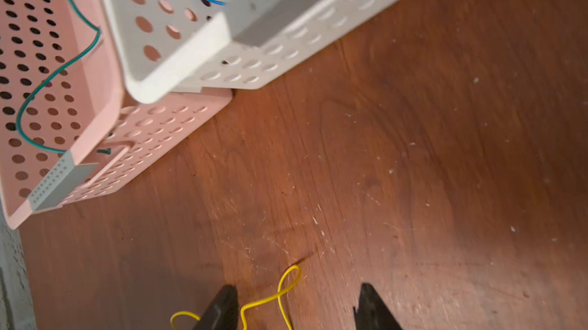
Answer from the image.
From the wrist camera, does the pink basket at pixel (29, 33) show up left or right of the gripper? left
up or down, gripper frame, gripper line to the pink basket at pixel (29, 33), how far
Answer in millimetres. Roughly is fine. up by 60 mm
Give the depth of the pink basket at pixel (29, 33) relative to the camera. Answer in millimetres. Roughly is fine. 278 mm
